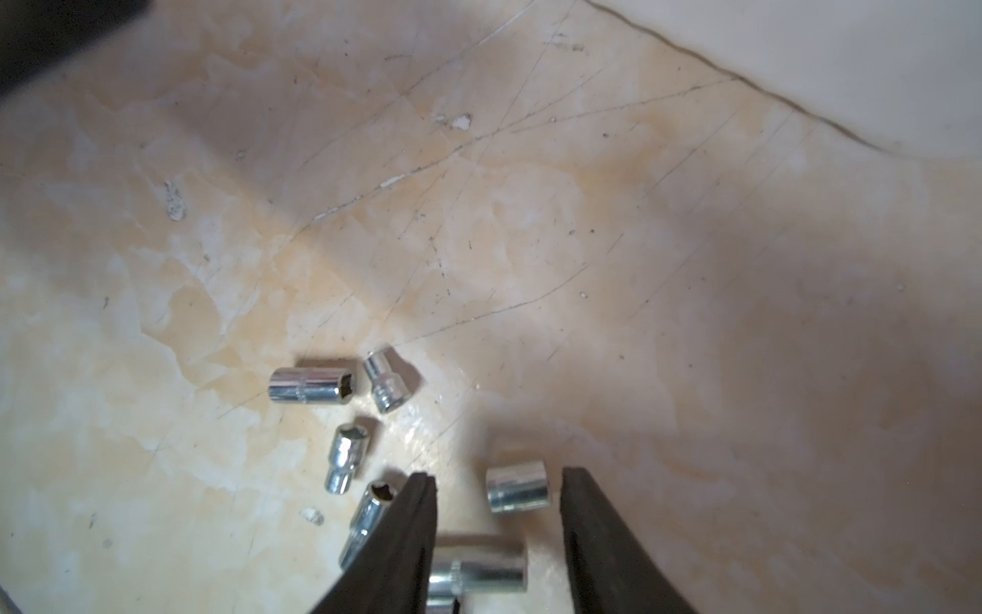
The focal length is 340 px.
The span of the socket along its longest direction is 0.02 m.
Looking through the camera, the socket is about 0.11 m away.
